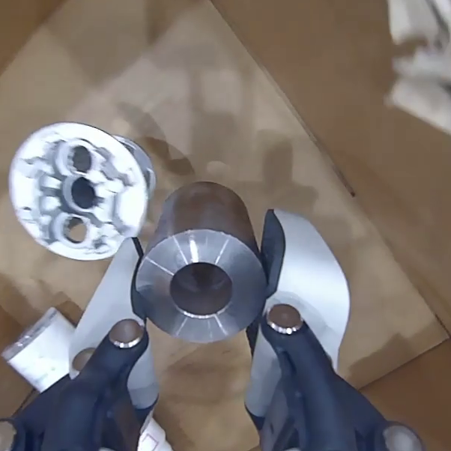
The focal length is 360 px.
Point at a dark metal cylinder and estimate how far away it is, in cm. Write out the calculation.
Position in the image: (201, 281)
Edge pixels: (135, 280), (257, 248)
Span in the image = √((257 - 135)² + (280 - 248)²) = 126 px
True span ≈ 3.6 cm
Depth = focal length · true span / span in the image = 360 · 3.6 / 126 = 10.3 cm
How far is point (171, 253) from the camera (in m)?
0.102
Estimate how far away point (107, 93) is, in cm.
19.8
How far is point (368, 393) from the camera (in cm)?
23.7
